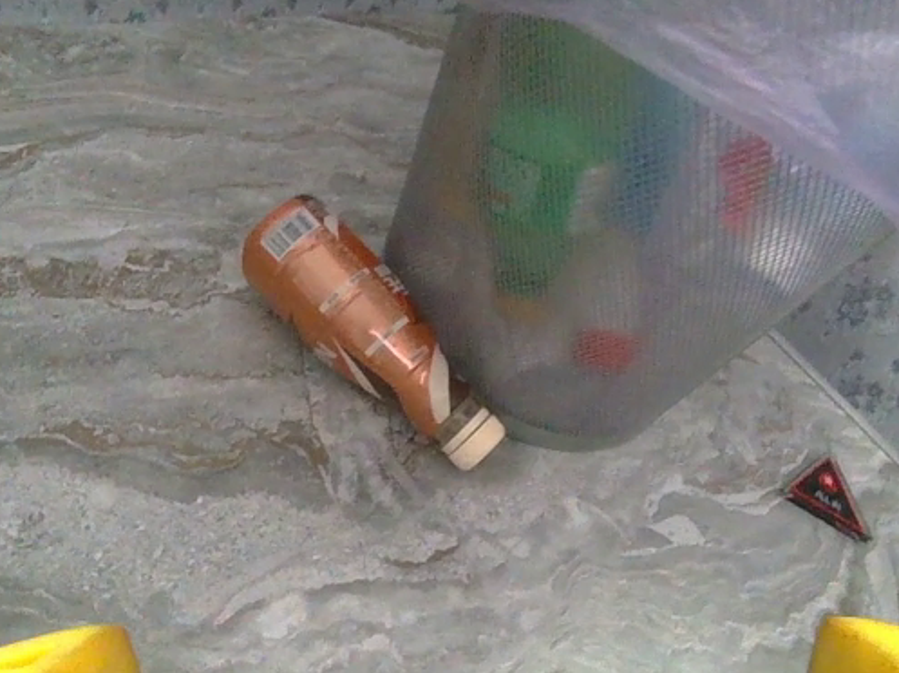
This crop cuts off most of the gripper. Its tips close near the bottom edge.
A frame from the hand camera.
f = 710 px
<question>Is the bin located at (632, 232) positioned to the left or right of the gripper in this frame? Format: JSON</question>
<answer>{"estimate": "right"}</answer>
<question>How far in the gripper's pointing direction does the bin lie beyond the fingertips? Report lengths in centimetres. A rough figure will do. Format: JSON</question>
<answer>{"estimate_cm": 23}</answer>
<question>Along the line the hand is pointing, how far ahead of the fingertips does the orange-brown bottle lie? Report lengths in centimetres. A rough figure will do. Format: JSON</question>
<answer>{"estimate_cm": 26}</answer>
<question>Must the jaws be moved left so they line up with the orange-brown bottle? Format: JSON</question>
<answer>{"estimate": true}</answer>
